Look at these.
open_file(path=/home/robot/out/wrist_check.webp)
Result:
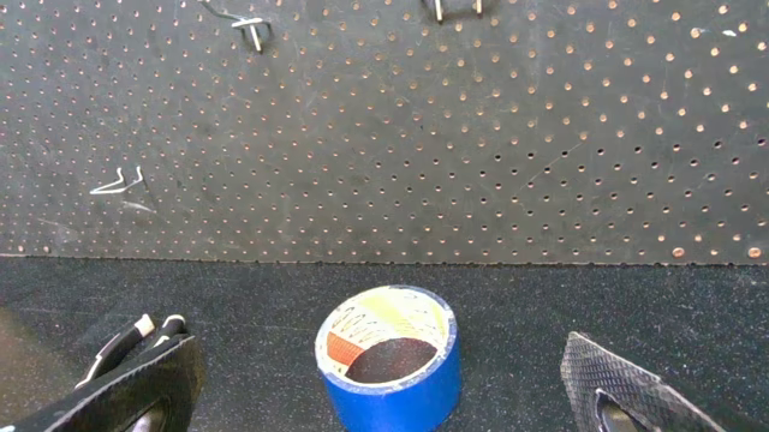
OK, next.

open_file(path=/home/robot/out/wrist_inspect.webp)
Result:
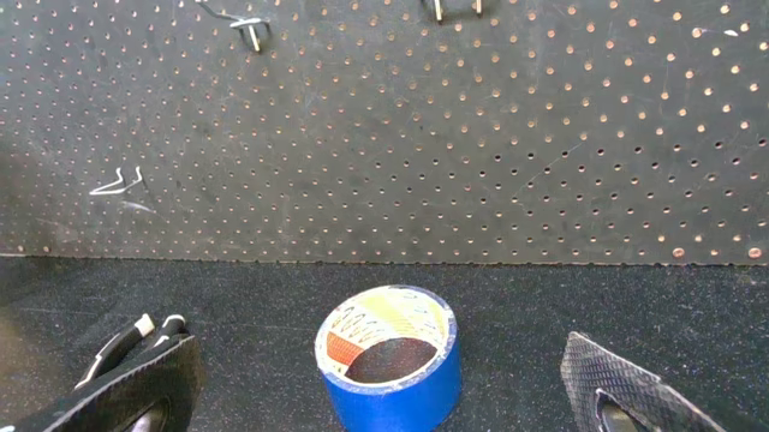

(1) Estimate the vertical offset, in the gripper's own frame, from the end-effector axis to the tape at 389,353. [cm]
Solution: down 15.7 centimetres
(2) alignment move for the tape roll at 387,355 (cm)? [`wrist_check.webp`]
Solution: right 0.1 centimetres, down 15.7 centimetres
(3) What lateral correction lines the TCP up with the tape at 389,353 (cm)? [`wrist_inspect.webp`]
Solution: right 0.3 centimetres
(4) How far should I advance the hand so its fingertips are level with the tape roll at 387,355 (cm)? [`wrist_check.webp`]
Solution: 13.9 centimetres
